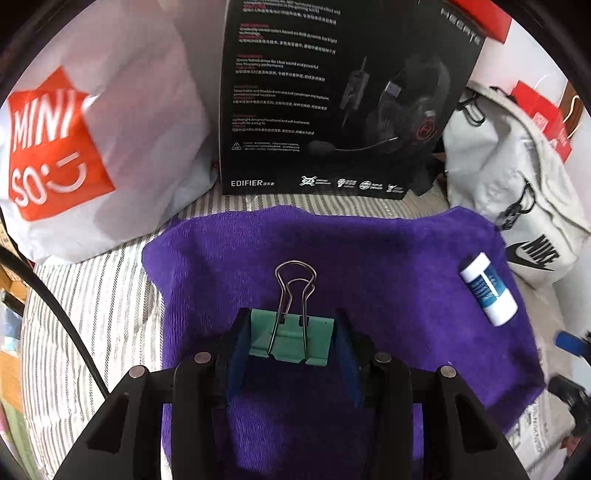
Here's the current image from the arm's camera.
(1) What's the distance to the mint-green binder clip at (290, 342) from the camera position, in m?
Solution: About 0.109 m
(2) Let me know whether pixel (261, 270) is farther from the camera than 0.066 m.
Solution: Yep
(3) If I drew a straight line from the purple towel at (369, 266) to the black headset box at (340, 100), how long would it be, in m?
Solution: About 0.134 m
